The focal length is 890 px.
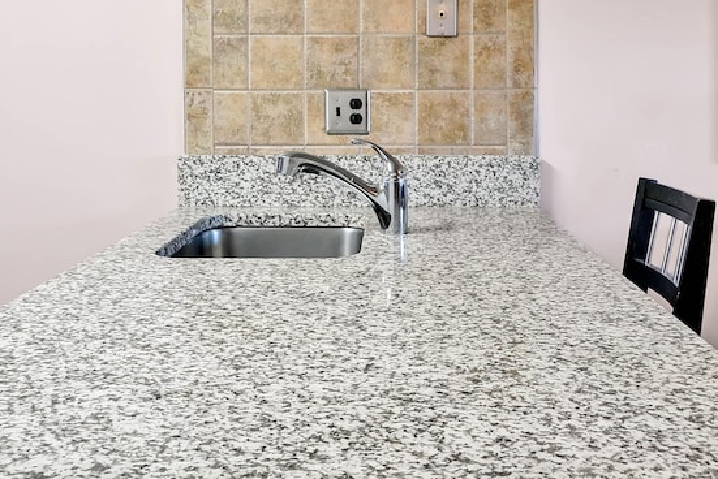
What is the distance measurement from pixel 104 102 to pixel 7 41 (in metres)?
0.25

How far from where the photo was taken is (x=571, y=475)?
0.49 m

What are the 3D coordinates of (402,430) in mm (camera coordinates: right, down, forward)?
(27, 120, 562)

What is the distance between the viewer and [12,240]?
2.02 meters

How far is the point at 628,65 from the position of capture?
1.94m

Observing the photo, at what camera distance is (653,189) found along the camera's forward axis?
1.50 meters

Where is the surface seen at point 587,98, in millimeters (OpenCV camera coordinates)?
(497, -308, 1952)

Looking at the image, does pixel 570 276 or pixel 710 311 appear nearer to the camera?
pixel 570 276

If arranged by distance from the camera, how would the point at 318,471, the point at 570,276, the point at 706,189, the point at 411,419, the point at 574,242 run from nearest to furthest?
the point at 318,471 → the point at 411,419 → the point at 570,276 → the point at 574,242 → the point at 706,189

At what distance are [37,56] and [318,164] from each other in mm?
785

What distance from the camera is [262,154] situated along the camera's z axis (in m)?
2.01

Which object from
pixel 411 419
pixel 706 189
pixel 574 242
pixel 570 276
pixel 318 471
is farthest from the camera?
pixel 706 189

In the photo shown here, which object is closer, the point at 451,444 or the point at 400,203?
the point at 451,444

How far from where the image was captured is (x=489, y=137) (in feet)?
6.56

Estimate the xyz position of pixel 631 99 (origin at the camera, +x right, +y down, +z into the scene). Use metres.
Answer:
(0.59, -0.30, 1.94)

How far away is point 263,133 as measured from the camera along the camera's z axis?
6.56 feet

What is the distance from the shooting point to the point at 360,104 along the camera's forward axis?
1984 millimetres

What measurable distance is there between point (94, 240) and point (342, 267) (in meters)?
0.99

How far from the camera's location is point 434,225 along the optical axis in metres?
1.68

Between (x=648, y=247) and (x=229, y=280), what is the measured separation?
2.50 ft

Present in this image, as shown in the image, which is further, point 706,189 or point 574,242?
point 706,189

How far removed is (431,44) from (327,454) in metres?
1.58

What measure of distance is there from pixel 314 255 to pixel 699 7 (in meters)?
0.96
